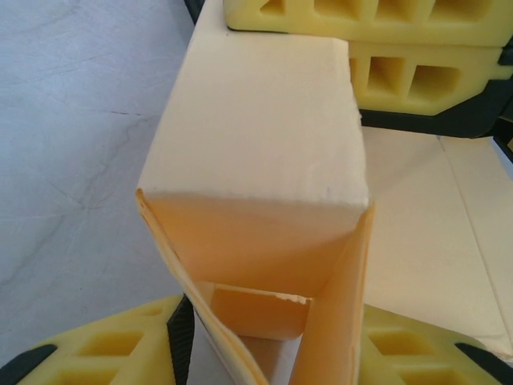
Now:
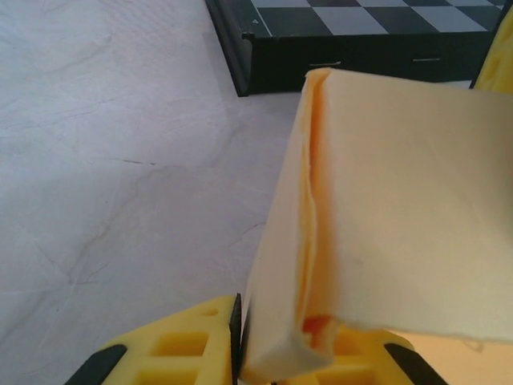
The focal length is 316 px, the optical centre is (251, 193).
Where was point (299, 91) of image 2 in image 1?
hidden
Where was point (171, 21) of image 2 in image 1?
out of view
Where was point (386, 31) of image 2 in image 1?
out of view
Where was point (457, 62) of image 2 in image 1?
hidden
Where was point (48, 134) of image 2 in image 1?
[37, 89]
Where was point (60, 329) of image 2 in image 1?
[81, 241]
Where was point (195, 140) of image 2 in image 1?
hidden
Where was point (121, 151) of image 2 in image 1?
[108, 104]
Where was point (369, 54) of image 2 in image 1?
hidden
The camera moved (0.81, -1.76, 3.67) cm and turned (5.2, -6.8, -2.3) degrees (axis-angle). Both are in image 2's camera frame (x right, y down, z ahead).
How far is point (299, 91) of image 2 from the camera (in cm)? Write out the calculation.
Match in image 1: hidden, so can't triangulate
Depth by eye ≈ 22.2 cm
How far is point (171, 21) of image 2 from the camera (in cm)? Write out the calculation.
Match in image 1: out of view, so can't triangulate
Depth by eye ≈ 27.3 cm
